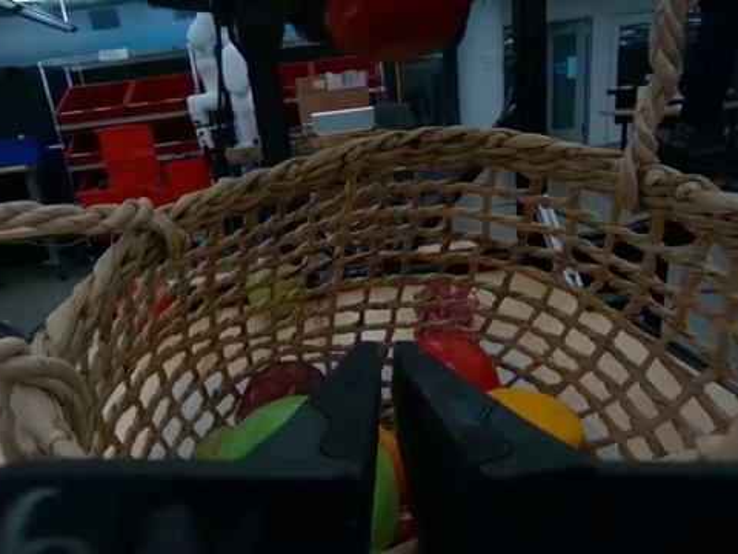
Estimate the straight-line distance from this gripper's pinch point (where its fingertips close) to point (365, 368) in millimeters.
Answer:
22

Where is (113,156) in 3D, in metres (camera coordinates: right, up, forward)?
(-0.994, 0.468, 1.882)

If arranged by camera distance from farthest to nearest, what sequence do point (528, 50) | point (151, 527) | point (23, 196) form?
point (23, 196) → point (528, 50) → point (151, 527)

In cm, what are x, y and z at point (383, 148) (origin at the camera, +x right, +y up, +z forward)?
(0.6, 5.7, 22.3)

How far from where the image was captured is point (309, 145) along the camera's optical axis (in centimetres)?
194.9

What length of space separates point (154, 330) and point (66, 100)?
405.7 centimetres

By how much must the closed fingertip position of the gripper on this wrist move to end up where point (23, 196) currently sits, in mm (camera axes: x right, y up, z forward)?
(-2582, 622, 3467)

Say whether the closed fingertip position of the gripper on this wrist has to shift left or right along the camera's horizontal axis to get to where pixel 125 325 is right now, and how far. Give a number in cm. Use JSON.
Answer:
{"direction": "left", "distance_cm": 8.3}

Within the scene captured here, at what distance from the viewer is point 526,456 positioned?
61mm

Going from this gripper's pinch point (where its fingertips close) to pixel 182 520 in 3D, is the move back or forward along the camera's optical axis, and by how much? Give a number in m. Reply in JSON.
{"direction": "back", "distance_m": 0.076}

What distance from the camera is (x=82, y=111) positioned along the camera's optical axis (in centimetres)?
335.7

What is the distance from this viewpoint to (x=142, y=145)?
1934 mm

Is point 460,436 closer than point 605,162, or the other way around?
point 460,436

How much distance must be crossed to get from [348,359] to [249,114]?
2055 millimetres

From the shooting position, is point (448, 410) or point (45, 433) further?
point (45, 433)

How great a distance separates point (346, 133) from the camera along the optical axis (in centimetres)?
196.3

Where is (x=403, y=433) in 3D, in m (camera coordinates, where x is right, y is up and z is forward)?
(0.006, -0.030, 0.094)

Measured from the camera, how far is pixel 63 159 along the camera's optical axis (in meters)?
3.503

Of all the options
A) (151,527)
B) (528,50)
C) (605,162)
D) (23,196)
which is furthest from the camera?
(23,196)

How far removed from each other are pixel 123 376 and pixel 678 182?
0.666ft

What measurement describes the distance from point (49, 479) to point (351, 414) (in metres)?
0.042

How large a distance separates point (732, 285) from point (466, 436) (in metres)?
0.158

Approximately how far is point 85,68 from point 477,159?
4172mm

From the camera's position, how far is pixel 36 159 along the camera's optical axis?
340.0cm

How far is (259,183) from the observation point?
0.671 ft

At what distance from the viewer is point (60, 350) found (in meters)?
0.123

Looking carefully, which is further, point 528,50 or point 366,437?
point 528,50
